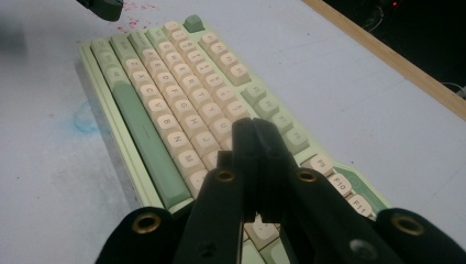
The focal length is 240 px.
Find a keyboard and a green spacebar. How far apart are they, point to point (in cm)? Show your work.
Keyboard: at (177, 86), depth ~ 21.3 cm
Green spacebar: at (172, 189), depth ~ 15.7 cm
Difference in the image plane ~ 7.9 cm
Depth difference = 21.3 - 15.7 = 5.6 cm
Total distance = sqrt(difference in the image plane**2 + depth difference**2) = sqrt(7.9**2 + 5.6**2) = 9.7 cm
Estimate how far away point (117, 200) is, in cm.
17.4
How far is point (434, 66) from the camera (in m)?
1.399
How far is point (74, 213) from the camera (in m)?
0.164
